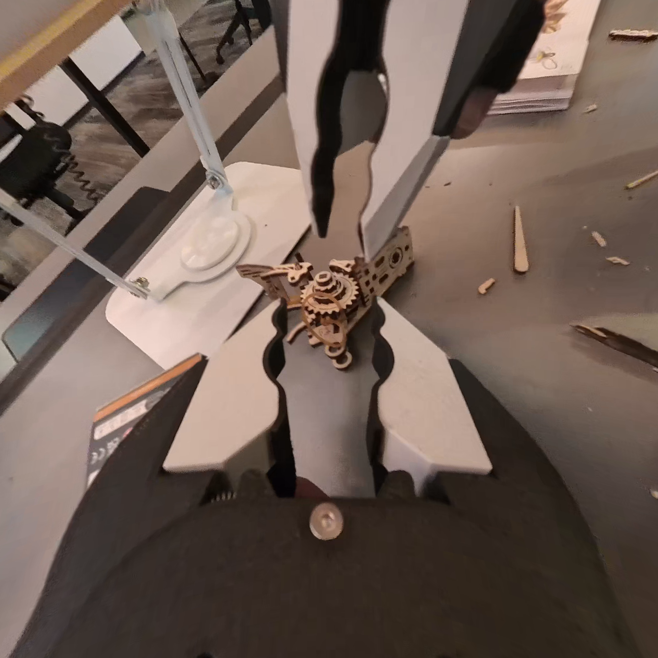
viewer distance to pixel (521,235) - 17.6 centimeters.
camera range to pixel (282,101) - 36.6 centimeters.
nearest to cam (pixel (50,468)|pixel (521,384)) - Pixel (521,384).
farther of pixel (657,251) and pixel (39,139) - Pixel (39,139).
